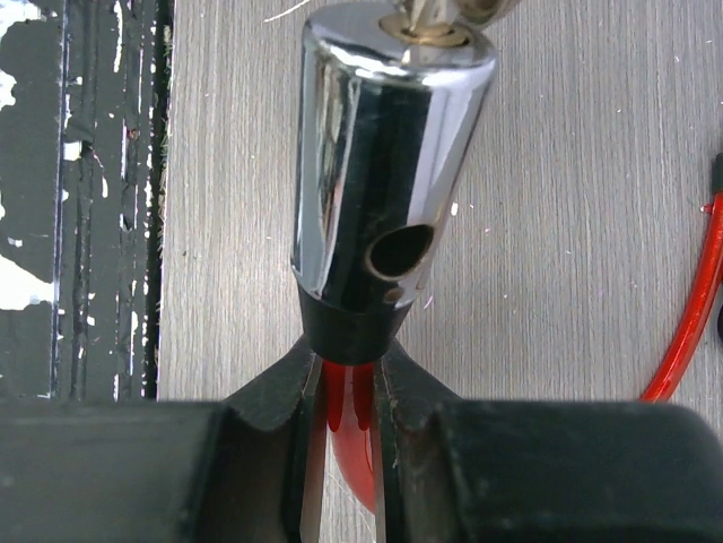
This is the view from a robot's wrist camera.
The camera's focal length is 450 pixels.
The surface at <104, 342> lies at roughly 11.4 inches from the camera.
The actual distance between the surface at <104, 342> and the surface at <79, 355> is close to 0.7 inches.
Taking depth into account, the surface at <685, 80> and the surface at <281, 130> are 10.8 inches apart.
The camera is separated from the surface at <281, 130> by 11.7 inches.
